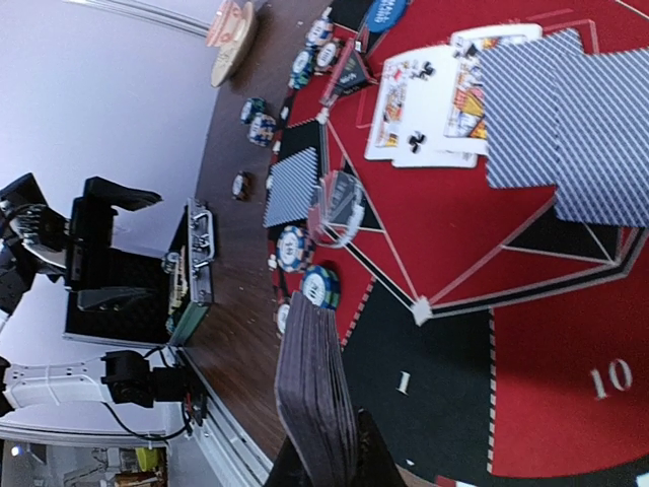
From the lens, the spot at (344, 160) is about 11 inches away.
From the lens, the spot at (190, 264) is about 20 inches away.
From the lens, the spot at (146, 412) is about 26 inches away.
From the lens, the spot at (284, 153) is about 14 inches away.
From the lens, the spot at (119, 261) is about 24 inches away.
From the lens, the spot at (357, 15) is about 11 inches away.
